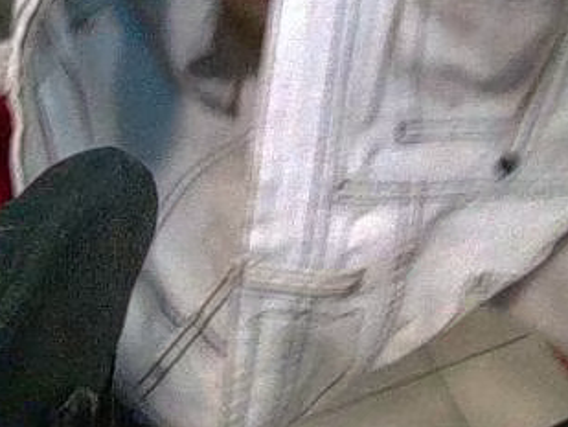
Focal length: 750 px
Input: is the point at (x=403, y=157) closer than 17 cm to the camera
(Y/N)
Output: N
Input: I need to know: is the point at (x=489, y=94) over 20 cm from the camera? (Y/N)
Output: Y
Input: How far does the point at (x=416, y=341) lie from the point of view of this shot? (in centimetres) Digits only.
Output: 31.6
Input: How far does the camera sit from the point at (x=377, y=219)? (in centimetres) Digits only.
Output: 29.3
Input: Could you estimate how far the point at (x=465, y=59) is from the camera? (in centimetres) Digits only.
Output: 29.0
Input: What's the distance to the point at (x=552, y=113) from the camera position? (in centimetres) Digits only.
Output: 29.0
